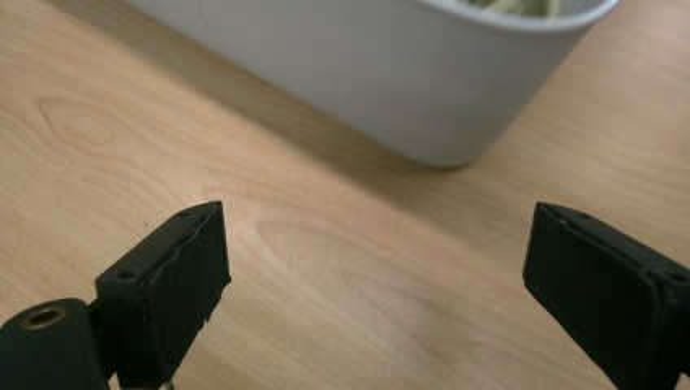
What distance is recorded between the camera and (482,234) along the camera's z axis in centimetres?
14.5

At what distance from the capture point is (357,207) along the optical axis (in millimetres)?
148

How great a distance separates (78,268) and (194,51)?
120 mm

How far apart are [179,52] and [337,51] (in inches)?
4.09

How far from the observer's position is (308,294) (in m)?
0.13

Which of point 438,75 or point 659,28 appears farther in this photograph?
point 659,28

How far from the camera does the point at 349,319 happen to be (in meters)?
0.13

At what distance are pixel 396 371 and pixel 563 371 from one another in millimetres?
59

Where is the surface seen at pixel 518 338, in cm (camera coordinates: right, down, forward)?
(6.3, 5.2, 12.7)

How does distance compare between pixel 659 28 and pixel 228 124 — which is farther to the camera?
pixel 659 28

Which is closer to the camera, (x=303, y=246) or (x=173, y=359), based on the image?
(x=173, y=359)

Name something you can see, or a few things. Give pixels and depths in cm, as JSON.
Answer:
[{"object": "white tray", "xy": [366, 73], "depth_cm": 13.1}]

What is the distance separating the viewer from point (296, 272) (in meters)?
0.13

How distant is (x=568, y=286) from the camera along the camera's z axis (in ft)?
0.26

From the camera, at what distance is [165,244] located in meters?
0.07

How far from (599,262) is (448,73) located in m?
0.07

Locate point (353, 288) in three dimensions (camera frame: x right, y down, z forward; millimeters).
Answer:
(4, 35, 132)

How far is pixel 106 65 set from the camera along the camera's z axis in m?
0.18
